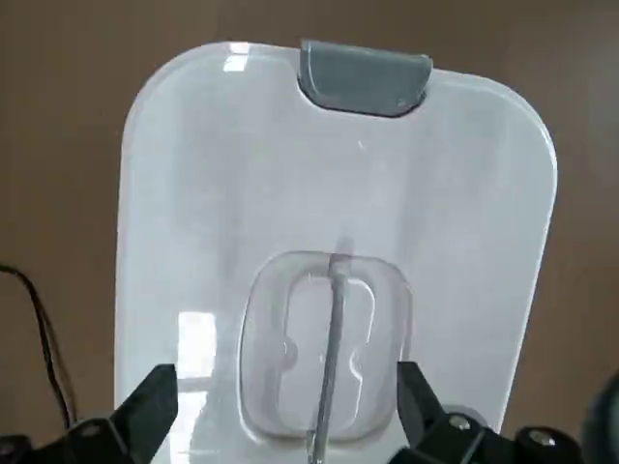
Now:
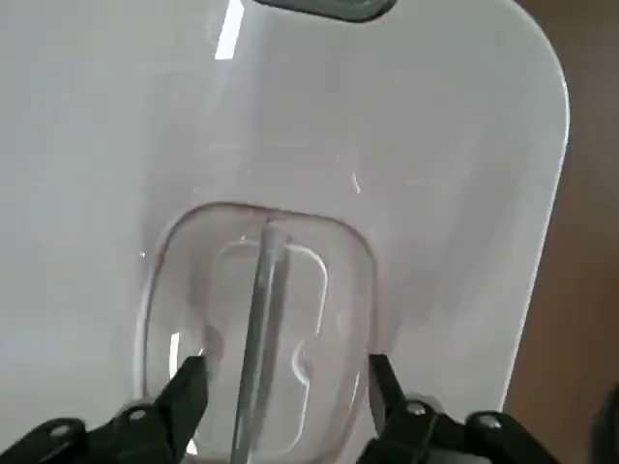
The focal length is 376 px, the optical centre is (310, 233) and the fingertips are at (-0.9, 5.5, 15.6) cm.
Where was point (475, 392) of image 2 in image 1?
[484, 388]
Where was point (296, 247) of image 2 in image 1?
[353, 281]
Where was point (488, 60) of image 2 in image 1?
[494, 139]
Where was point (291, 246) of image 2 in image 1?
[349, 279]
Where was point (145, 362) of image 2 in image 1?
[241, 370]
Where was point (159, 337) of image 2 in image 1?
[250, 350]
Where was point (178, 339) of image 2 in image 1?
[264, 351]
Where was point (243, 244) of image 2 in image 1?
[310, 278]
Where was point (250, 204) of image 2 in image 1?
[317, 251]
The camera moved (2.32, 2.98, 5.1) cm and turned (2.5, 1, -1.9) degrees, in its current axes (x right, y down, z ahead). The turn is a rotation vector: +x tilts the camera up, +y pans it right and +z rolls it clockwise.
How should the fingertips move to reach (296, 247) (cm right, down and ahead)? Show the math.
Same point in image 1: (353, 281)
Lens distortion: small
With the camera's turn undone = (353, 281) rotated by (-2.5, -1, 1.9) degrees = (345, 299)
Shift in y = 299 - 247 = 52 px
Pixels from centre = 299 - 233 = 66 px
Depth = (focal length · move down - pixels from centre · move ahead) / shift = (376 · 2.98 - 66 · 5.1) / 52 = (1120.48 - 336.6) / 52 = 783.88 / 52 = 15.1 cm
Right of the camera = (x - centre x) · depth / focal length = (296 - 310) · 15.1 / 376 = -0.6 cm
Down from the camera = (y - centre y) · depth / focal length = (247 - 233) · 15.1 / 376 = 0.6 cm
Offset = (right, down, depth) - fingertips = (-0.6, 0.6, 15.1) - (-0.9, 5.5, 15.6) = (0.3, -4.9, -0.5) cm
Would closing now pinch that exact spot? no
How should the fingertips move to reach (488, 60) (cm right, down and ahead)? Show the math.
Same point in image 1: (494, 139)
Lens distortion: small
With the camera's turn undone = (494, 139) rotated by (-2.5, -1, 1.9) degrees = (487, 163)
Shift in y = 163 - 60 = 103 px
Pixels from centre = 163 - 233 = -70 px
Depth = (focal length · move down - pixels from centre · move ahead) / shift = (376 · 2.98 - (-70) · 5.1) / 103 = (1120.48 - (-357)) / 103 = 1477.48 / 103 = 14.3 cm
Right of the camera = (x - centre x) · depth / focal length = (488 - 310) · 14.3 / 376 = 6.8 cm
Down from the camera = (y - centre y) · depth / focal length = (60 - 233) · 14.3 / 376 = -6.6 cm
Offset = (right, down, depth) - fingertips = (6.8, -6.6, 14.3) - (-0.9, 5.5, 15.6) = (7.7, -12.1, -1.3) cm
Would closing now pinch that exact spot? no
